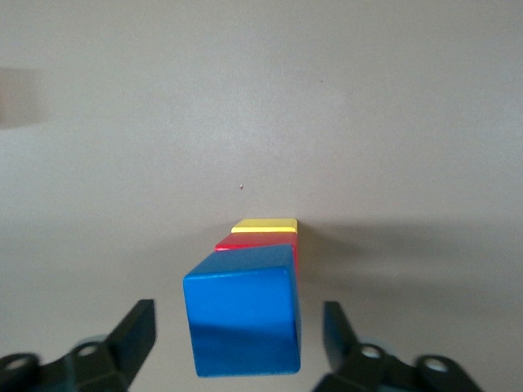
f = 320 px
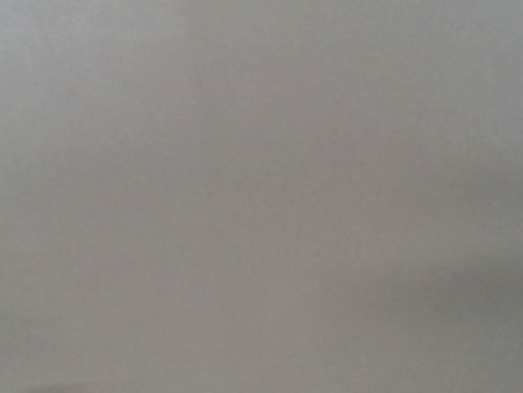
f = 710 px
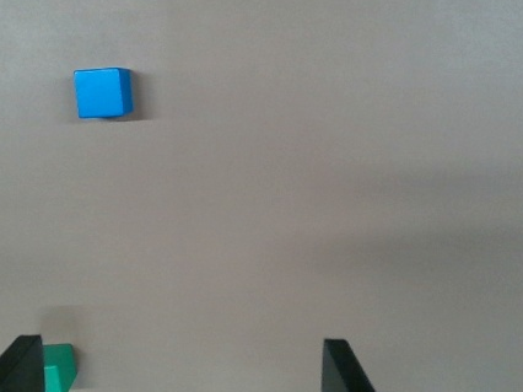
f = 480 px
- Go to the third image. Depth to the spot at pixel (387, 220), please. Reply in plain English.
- I'd say 575 mm.
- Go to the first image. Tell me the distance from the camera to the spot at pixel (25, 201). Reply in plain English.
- 304 mm from the camera.
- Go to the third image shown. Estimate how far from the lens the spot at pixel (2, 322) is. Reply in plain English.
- Somewhere near 579 mm.
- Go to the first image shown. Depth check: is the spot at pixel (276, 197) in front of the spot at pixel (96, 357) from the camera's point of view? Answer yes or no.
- no
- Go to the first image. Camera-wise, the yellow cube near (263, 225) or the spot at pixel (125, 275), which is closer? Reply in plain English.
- The yellow cube near (263, 225) is nearer the lens.
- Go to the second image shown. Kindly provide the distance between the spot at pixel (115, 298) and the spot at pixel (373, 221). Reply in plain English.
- My estimate is 214 mm.
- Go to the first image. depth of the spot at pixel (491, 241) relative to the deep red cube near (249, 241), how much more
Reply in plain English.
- Approximately 67 mm.
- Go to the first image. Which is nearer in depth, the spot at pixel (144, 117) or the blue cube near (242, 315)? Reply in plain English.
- The blue cube near (242, 315) sits closer.
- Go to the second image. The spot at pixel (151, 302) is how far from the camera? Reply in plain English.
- I'd estimate 565 mm.
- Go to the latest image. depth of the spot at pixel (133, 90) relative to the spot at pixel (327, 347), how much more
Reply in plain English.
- Approximately 376 mm.
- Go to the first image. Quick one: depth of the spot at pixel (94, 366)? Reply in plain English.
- It's roughly 101 mm from the lens.
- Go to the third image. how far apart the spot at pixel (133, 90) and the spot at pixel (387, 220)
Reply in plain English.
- roughly 331 mm
